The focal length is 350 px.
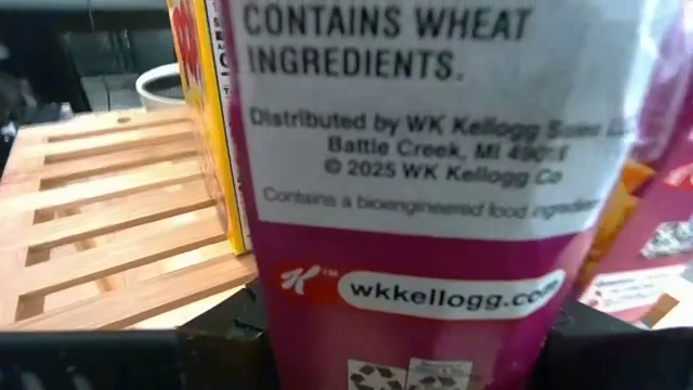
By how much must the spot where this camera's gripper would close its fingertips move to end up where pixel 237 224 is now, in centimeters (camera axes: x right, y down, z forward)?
(-5.3, -0.8, 2.2)

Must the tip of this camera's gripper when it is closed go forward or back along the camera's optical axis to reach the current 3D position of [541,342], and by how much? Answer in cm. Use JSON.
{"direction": "back", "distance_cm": 5.3}

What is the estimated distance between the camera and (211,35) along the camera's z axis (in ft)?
0.300

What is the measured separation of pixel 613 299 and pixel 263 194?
0.355ft

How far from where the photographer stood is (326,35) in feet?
0.117

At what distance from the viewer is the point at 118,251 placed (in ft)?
0.455

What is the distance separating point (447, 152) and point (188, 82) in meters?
0.131

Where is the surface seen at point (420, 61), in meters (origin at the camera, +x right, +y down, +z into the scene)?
(0.007, -0.013, 0.035)

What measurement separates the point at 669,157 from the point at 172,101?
0.374 m

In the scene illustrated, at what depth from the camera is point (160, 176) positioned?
7.23 inches

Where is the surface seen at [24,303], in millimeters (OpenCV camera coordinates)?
(-111, 37, 118)

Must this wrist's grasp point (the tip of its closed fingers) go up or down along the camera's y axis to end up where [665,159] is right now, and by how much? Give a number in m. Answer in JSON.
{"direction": "up", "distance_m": 0.026}

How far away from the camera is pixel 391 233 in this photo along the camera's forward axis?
0.045 metres

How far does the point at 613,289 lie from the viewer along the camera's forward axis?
9.8 centimetres

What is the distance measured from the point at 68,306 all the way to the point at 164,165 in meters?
0.093

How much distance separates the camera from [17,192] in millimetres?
165

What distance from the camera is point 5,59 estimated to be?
66.4 cm

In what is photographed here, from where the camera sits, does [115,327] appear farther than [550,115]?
Yes

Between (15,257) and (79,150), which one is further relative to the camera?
(79,150)

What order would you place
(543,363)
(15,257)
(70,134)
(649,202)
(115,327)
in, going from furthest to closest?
(70,134), (15,257), (115,327), (649,202), (543,363)

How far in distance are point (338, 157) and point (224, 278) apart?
0.353 feet

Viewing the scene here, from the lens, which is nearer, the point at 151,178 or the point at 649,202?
the point at 649,202

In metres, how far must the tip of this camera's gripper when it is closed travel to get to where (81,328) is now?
0.100

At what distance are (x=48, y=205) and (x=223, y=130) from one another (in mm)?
114

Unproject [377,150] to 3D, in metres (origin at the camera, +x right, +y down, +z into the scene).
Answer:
(0.003, -0.005, 0.040)

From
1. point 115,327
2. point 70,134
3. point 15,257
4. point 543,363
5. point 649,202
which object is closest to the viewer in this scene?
point 543,363

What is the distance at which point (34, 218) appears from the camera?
151mm
